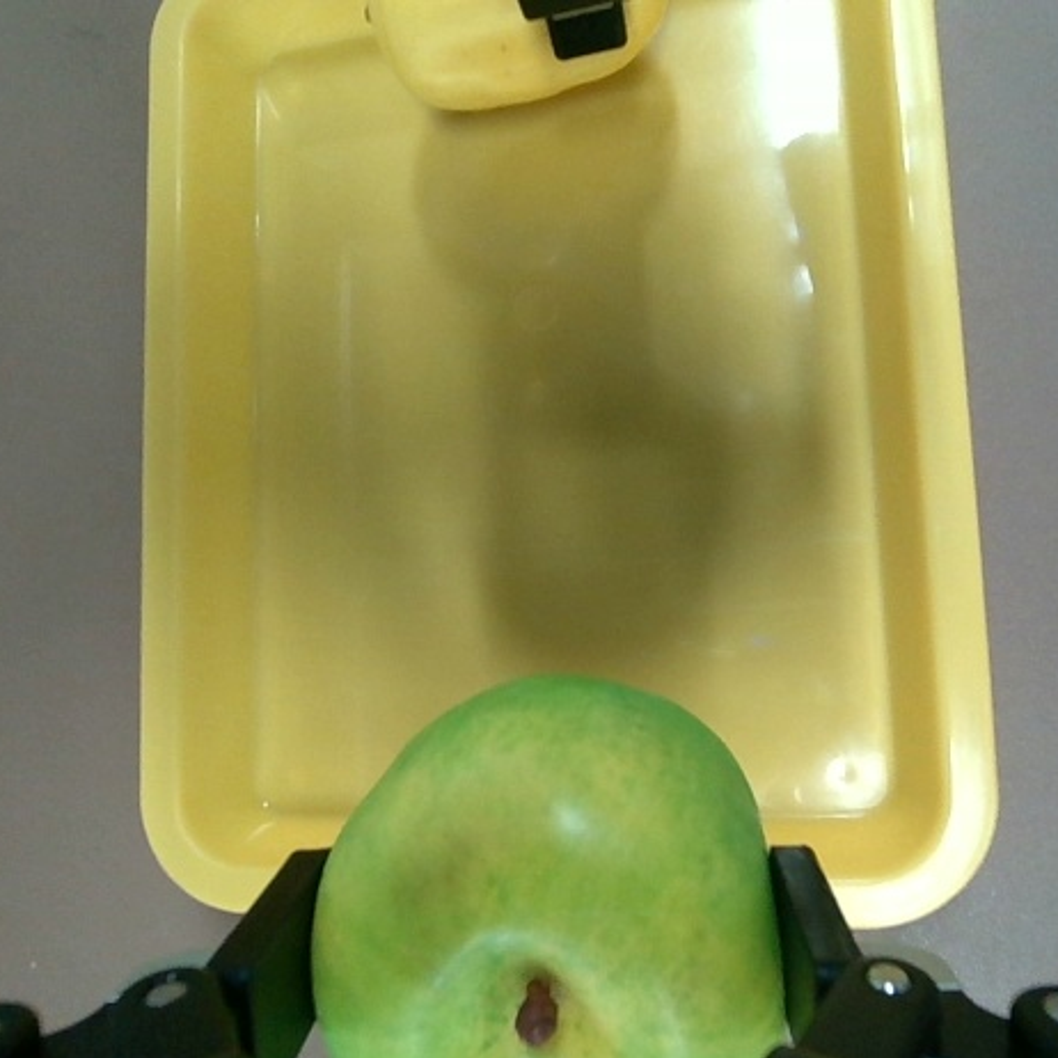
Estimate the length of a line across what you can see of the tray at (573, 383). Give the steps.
Actual size ≈ 26.1 cm
Edges: (145, 463), (972, 463)
Size in the image = 972 − 145 = 827 px
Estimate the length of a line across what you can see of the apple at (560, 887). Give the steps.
Actual size ≈ 6.9 cm
Edges: (319, 887), (770, 887)
Size in the image = 770 − 319 = 451 px
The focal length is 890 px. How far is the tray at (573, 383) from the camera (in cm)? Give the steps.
Distance = focal length × actual size / size in the image = 890 × 26.1 / 827 = 28.1 cm
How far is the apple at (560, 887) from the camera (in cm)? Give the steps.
Distance = focal length × actual size / size in the image = 890 × 6.9 / 451 = 13.6 cm
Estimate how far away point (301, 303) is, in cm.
32.3
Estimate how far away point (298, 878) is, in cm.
14.1
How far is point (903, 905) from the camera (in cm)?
24.3
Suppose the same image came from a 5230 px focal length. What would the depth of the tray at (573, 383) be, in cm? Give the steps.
Distance = focal length × actual size / size in the image = 5230 × 26.1 / 827 = 165.1 cm
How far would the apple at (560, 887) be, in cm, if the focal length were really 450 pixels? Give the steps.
Distance = focal length × actual size / size in the image = 450 × 6.9 / 451 = 6.9 cm
